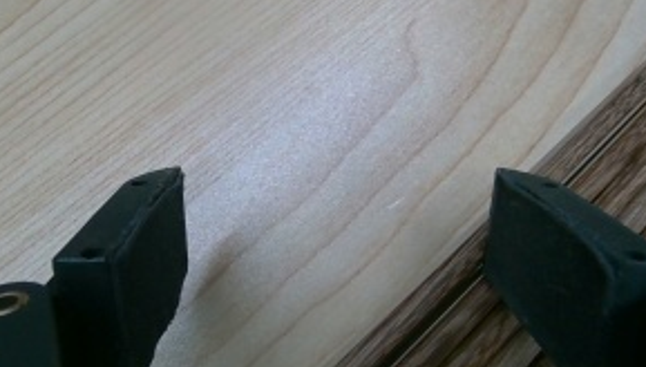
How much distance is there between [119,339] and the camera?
6.7cm

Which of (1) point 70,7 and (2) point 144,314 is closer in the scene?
(2) point 144,314

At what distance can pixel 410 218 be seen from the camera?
0.382ft

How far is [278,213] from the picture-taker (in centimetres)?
11.7

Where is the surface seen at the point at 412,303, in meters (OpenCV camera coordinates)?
(0.019, 0.026, 0.109)

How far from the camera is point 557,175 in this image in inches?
4.69

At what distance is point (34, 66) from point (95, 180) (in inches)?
1.70

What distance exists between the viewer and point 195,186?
0.392 ft

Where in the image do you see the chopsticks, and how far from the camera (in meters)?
(642, 130), 0.121 meters

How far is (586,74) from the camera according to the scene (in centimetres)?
13.0

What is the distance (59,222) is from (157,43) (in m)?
0.056

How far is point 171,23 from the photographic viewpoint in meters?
0.138

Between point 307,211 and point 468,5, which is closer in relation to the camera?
point 307,211

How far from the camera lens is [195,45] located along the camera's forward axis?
135 mm

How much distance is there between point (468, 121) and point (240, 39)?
2.60 inches

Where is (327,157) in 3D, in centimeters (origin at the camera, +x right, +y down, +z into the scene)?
(0.1, -0.6, 12.2)

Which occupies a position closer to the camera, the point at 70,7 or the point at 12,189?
the point at 12,189

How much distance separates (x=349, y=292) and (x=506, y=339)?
1.31 inches
